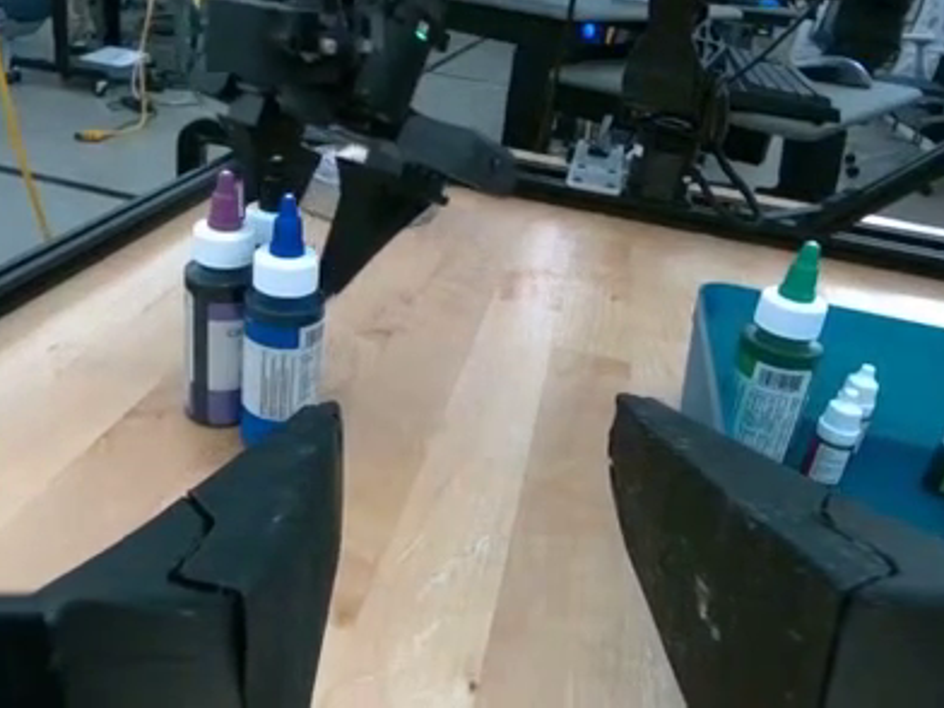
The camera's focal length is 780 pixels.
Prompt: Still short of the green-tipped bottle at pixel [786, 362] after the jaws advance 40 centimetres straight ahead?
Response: No.

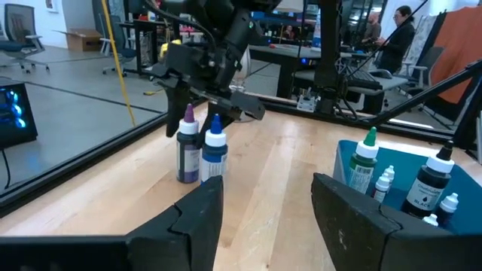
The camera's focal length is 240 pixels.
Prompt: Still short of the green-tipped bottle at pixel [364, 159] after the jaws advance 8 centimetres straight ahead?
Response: Yes.

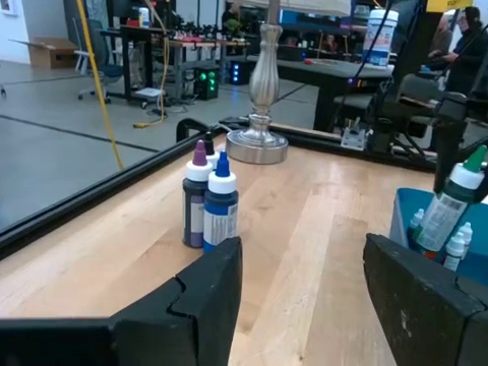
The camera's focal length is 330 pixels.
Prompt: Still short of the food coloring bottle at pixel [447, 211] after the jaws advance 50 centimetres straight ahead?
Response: No.

